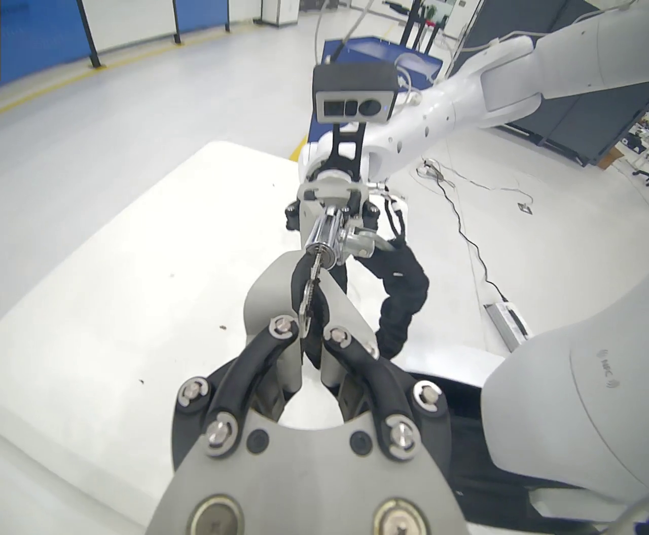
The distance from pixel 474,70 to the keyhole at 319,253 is 0.424 m.
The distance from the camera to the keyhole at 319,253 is 0.142 m.
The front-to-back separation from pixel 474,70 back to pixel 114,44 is 1.959 m.
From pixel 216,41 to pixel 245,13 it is 1.084 m.
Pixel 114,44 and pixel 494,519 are 4.245 m apart.
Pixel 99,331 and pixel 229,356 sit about 0.192 m from each other.
